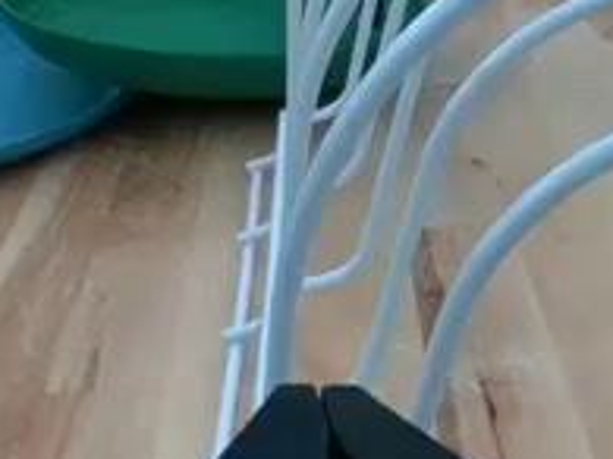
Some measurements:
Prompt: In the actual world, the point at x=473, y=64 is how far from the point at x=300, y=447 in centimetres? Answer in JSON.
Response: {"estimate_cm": 53}

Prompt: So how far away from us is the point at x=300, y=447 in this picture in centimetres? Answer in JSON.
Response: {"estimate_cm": 9}

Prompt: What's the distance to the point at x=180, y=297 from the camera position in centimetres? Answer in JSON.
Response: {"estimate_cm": 40}

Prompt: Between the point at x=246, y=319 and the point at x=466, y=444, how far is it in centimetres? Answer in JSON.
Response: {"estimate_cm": 10}

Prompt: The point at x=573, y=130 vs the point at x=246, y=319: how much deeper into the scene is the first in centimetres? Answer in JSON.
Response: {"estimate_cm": 12}

